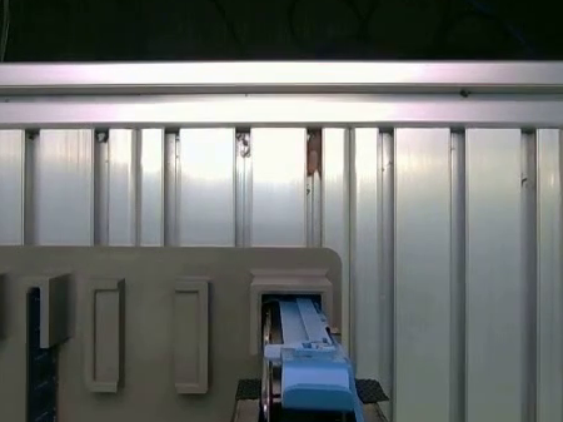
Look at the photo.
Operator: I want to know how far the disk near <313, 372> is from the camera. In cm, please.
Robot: 12.7 cm
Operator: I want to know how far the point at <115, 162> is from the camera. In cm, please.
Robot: 27.9 cm
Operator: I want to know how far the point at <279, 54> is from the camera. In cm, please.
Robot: 111.3 cm
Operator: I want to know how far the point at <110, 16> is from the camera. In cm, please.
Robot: 111.9 cm
